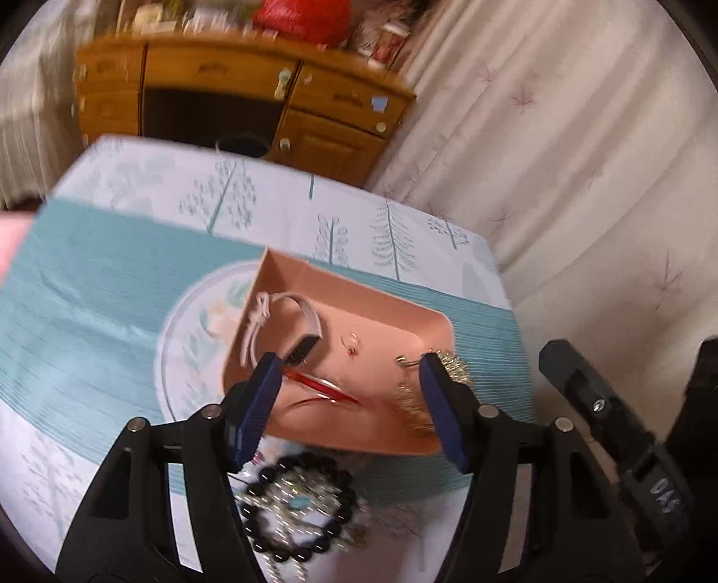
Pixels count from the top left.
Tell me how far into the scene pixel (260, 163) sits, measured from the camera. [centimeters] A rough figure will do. Seen from the camera, pixel (260, 163) lies at a depth of 34 cm.
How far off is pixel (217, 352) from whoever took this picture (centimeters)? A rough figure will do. Measured from the camera, pixel (217, 352) is 20 cm away.
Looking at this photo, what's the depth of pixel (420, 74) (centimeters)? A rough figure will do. From the viewpoint of this photo, pixel (420, 74) is 71 cm away.
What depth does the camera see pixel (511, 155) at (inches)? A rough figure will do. The range from the camera to pixel (511, 155) is 18 in.
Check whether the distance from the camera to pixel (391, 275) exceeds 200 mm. Yes.
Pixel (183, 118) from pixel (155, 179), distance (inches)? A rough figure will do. Pixel (183, 118) and pixel (155, 179) sit about 26 in from each other.
